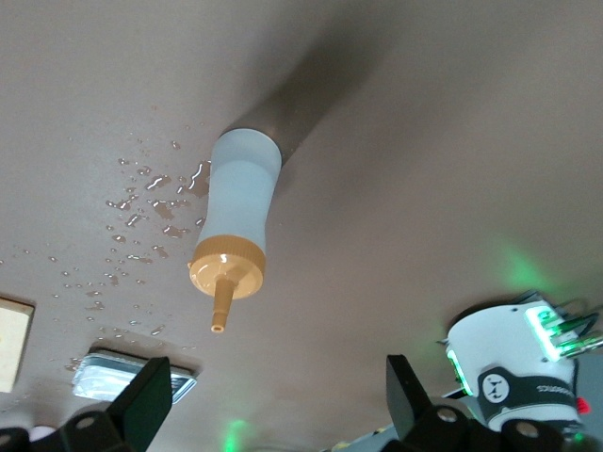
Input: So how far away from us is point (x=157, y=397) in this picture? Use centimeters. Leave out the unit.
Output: 13.5
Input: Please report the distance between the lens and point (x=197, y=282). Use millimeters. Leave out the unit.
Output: 263
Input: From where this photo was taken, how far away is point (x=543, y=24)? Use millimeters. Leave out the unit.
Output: 293
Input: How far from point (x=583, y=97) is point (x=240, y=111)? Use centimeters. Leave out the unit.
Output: 32.0
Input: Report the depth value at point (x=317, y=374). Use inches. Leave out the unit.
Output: 28.9
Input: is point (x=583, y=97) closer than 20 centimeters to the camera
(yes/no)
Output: No.
